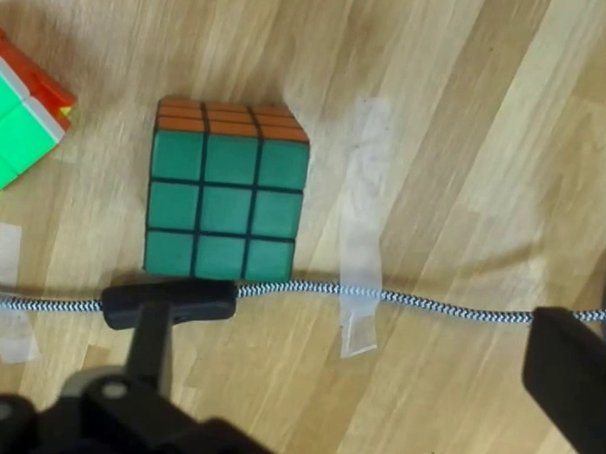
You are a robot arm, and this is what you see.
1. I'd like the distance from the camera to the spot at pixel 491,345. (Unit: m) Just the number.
0.341
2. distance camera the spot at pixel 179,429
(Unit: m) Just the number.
0.096
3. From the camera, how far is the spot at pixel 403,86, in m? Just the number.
0.283
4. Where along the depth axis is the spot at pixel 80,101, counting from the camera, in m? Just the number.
0.259
